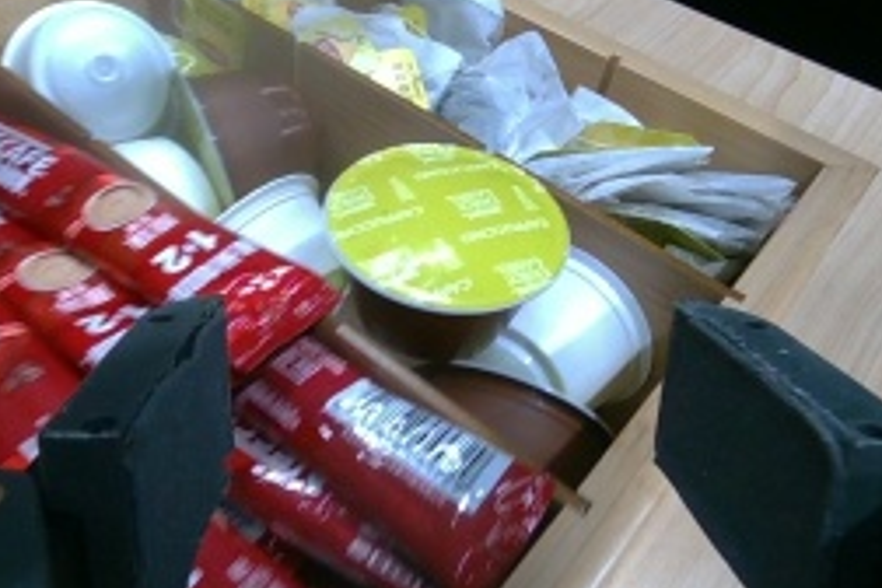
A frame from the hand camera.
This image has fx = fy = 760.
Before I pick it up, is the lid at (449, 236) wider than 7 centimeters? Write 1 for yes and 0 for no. 0
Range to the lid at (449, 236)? 15.9 centimeters
